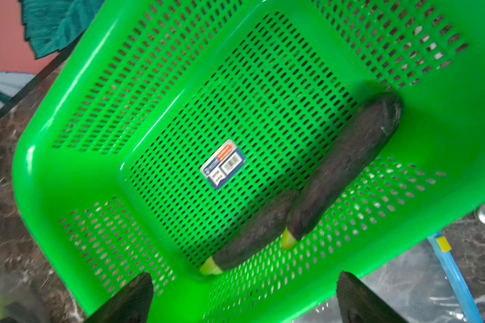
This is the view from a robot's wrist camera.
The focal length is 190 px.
### Is the green basket seen at 182,75 beyond where the jaws end up after a 300 millimeters advance along their pointing direction? Reply YES or NO.
NO.

### Along the approach direction, how far must the gripper still advance to reach the dark purple eggplant seen at 368,131? In millimeters, please. Number only.
108

### Should the gripper go up or down in the onboard camera view so it's aimed squarely at the green basket seen at 182,75?
up

### how to center the jaws on the dark purple eggplant seen at 368,131? left or right, up or down, how much
In millimeters, please.
113 to the right / 43 up

### Should the hand be moved left or right to match up with the green basket seen at 182,75?
left

